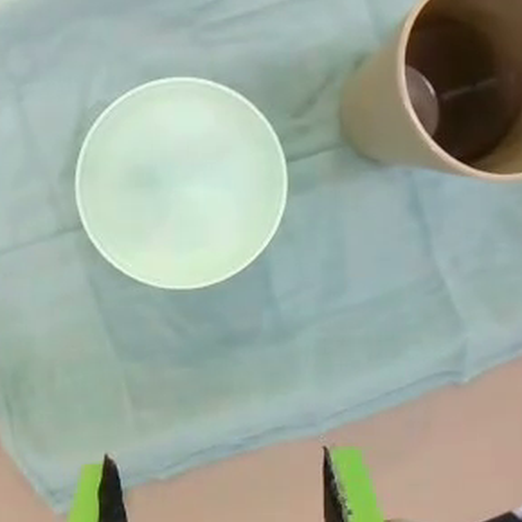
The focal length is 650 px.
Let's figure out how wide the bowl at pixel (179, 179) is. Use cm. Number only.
11.6

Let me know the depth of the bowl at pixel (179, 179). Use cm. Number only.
39.1

